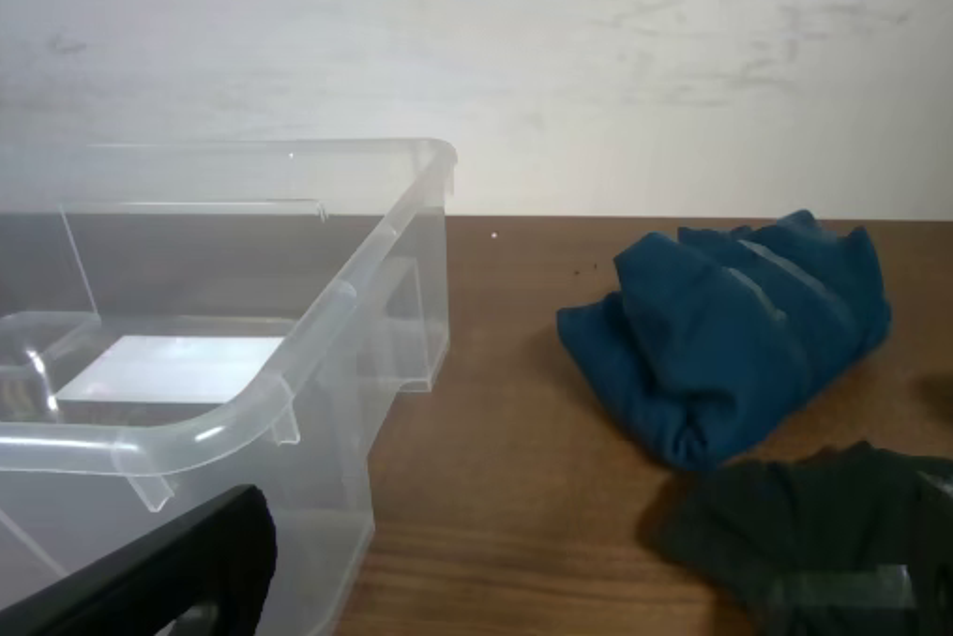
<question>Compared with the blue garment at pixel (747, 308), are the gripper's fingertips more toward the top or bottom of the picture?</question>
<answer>bottom</answer>
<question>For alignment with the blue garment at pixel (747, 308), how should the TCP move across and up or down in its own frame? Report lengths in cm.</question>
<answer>right by 9.2 cm / down by 6.1 cm</answer>
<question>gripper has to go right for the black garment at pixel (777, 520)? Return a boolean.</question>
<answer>true</answer>
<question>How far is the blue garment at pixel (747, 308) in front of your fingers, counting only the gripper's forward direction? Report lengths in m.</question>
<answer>0.204 m</answer>
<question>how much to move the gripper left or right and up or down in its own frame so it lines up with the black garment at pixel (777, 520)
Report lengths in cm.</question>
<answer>right by 9.1 cm / down by 12.2 cm</answer>
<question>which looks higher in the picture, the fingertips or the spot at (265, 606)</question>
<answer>the fingertips</answer>
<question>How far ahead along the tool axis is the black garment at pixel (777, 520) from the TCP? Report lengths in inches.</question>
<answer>4.8 in</answer>
